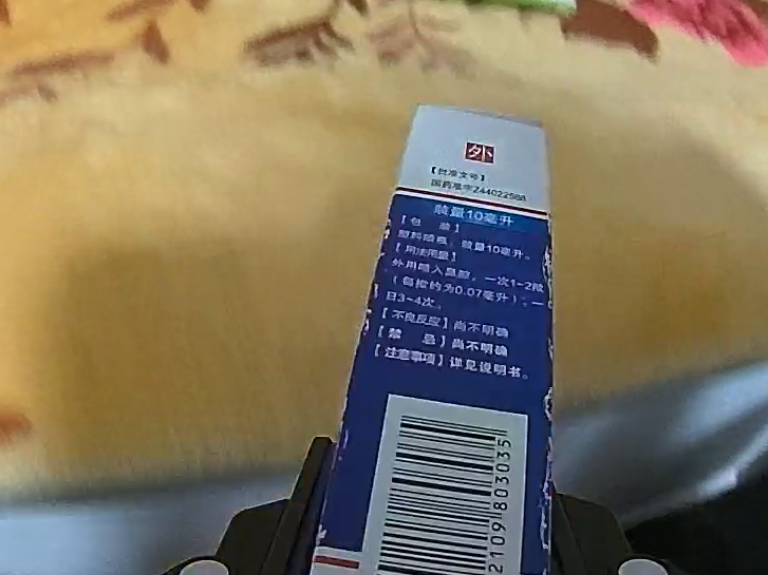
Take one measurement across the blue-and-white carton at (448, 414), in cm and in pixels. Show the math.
Physical span ≈ 2.9 cm
Edges: (347, 400), (551, 429)
Apparent span = √((551 - 347)² + (429 - 400)²) = 206 px
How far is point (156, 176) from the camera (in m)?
0.218
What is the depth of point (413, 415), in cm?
8.9
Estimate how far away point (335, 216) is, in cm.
22.5
